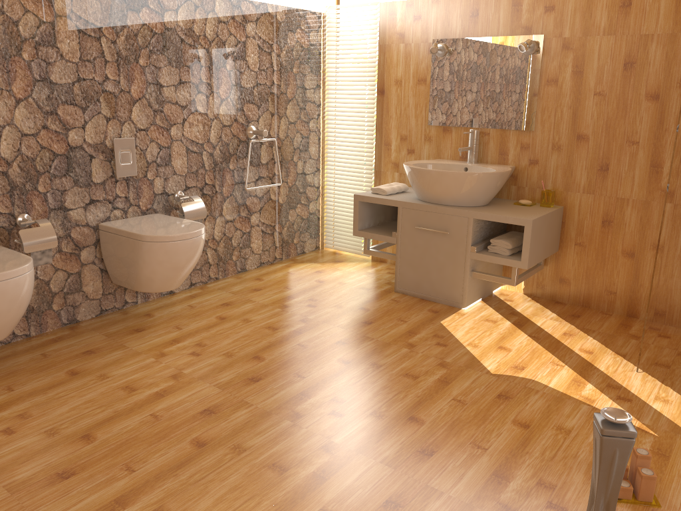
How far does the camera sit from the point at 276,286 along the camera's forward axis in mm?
3704

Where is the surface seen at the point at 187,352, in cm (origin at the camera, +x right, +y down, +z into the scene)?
(-71, 45, 275)

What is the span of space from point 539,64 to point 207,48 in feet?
6.19

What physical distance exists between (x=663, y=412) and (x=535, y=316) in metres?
1.03

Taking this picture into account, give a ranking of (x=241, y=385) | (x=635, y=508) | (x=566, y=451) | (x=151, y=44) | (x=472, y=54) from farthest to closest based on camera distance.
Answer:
(x=472, y=54) → (x=151, y=44) → (x=241, y=385) → (x=566, y=451) → (x=635, y=508)

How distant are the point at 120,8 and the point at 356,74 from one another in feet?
5.48

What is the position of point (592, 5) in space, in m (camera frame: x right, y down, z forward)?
(1.32, -1.31, 3.09)

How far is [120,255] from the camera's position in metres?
2.97

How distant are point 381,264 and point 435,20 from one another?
1644 mm

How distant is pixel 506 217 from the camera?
3097 millimetres

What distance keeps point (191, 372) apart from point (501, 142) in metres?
2.23

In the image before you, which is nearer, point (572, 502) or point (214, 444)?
point (572, 502)

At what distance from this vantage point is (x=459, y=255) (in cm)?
331

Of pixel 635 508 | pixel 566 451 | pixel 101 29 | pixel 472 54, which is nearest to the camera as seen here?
pixel 635 508

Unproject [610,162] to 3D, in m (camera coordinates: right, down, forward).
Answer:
(1.46, -0.51, 3.19)

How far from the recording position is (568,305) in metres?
3.47

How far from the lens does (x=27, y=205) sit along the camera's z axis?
8.99ft

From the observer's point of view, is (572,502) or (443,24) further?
(443,24)

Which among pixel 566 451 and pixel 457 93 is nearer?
pixel 566 451

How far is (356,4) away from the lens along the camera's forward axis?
3.98 m

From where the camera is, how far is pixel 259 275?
3924mm

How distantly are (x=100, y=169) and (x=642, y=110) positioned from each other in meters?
2.80

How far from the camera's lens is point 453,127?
12.2ft
